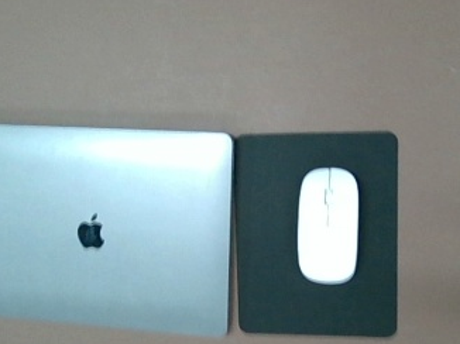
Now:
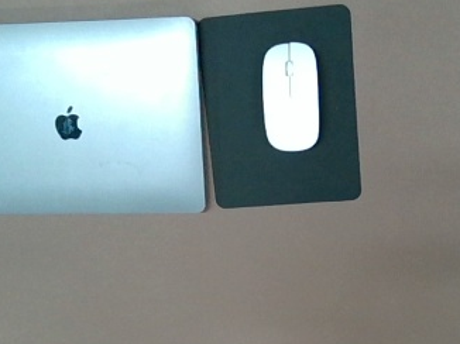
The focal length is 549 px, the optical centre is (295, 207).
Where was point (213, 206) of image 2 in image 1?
[236, 330]
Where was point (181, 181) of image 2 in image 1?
[204, 301]
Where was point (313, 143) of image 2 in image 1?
[349, 275]
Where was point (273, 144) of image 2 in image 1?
[304, 273]
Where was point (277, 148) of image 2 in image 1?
[308, 277]
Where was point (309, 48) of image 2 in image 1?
[351, 175]
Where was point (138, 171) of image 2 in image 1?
[160, 287]
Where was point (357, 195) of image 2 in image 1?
[391, 333]
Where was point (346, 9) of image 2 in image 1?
[393, 137]
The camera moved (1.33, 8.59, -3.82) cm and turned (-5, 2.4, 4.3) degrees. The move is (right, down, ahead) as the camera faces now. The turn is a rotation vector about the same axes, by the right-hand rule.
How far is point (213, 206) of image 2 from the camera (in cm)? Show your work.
In image 1: (236, 330)
Lens distortion: small
Corrected for the turn = (236, 330) rotated by (5, -2.4, -4.3) degrees = (221, 286)
Shift in y = 286 - 206 = 80 px
Pixels from centre = 286 - 207 = 79 px
Depth = (focal length * move down - pixels from centre * move ahead) / shift = (549 * 8.59 - 79 * (-3.82)) / 80 = (4715.91 - (-301.78)) / 80 = 5017.69 / 80 = 62.7 cm
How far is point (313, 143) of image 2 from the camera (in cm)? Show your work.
In image 1: (349, 275)
Lens distortion: small
Corrected for the turn = (349, 275) rotated by (5, -2.4, -4.3) degrees = (329, 223)
Shift in y = 223 - 143 = 80 px
Pixels from centre = 223 - 207 = 16 px
Depth = (focal length * move down - pixels from centre * move ahead) / shift = (549 * 8.59 - 16 * (-3.82)) / 80 = (4715.91 - (-61.12)) / 80 = 4777.03 / 80 = 59.7 cm
